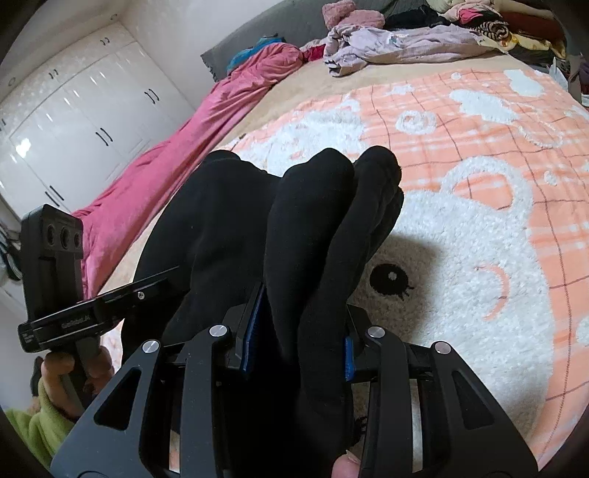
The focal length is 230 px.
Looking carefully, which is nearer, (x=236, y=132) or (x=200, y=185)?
(x=200, y=185)

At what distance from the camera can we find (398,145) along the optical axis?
0.236m

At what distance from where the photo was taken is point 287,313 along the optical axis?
86mm

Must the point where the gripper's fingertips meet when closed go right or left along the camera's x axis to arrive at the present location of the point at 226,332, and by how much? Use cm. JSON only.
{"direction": "left", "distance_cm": 2.6}

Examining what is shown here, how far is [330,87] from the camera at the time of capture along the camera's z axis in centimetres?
54.7

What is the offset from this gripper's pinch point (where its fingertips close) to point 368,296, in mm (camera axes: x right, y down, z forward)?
(53, 9, 27)

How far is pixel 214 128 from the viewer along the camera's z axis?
2.563 feet

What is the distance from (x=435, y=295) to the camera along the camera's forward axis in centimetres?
12.7

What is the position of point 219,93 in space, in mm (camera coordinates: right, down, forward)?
(-347, -659, 864)

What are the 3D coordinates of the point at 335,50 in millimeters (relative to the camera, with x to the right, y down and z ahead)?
(172, -768, 702)

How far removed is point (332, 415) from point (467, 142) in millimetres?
272

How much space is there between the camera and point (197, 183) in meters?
0.183

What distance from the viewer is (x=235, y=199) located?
0.164 meters

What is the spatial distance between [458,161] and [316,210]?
187 millimetres

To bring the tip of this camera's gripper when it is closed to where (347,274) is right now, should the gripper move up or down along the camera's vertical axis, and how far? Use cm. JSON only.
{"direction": "up", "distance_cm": 2.1}

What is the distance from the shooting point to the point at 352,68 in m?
0.553

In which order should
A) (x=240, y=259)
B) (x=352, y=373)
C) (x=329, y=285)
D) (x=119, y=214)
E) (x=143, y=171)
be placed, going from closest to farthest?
(x=352, y=373), (x=329, y=285), (x=240, y=259), (x=119, y=214), (x=143, y=171)

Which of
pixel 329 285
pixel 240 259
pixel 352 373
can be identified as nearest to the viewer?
pixel 352 373

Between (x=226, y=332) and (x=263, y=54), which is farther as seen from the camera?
(x=263, y=54)

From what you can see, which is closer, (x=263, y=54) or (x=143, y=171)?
(x=143, y=171)

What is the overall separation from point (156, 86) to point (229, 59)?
1178 mm

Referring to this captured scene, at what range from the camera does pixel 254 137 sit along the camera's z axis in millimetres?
537

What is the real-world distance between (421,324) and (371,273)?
2.27 inches

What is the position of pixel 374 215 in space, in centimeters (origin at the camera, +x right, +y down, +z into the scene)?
(3.5, -0.9, 9.4)

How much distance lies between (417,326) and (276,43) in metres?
1.708

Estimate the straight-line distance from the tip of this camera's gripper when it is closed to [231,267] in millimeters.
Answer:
42

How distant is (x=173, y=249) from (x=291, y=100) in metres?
0.663
